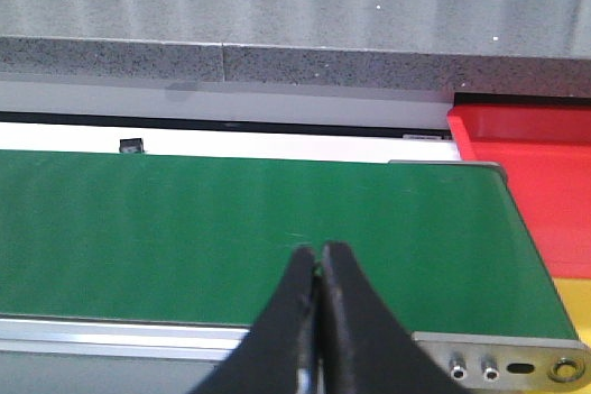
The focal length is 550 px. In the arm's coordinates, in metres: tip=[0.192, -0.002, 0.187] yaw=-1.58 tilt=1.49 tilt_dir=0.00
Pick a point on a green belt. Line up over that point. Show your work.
Green belt: at (231, 218)
Spot straight below the gripper: below the image
Gap right in the image ≈ -0.058 m
Gap up in the image ≈ 0.177 m
Image right, in the arm's axes = (cos(yaw), sin(yaw)) = (cos(-1.58), sin(-1.58)) = (-0.009, -1.000)
Image up, in the arm's axes = (-sin(yaw), cos(yaw)) = (1.000, -0.009)
Move = gap right × image right + gap up × image up = -0.058 × (-0.009, -1.000) + 0.177 × (1.000, -0.009) = (0.178, 0.056) m
Target = tip + move = (0.192, -0.002) + (0.178, 0.056) = (0.370, 0.054) m
Length of the move = √(0.178² + 0.056²) = 0.187 m
Already lined up (within 0.02 m)? 0.187 ≥ 0.02, so no
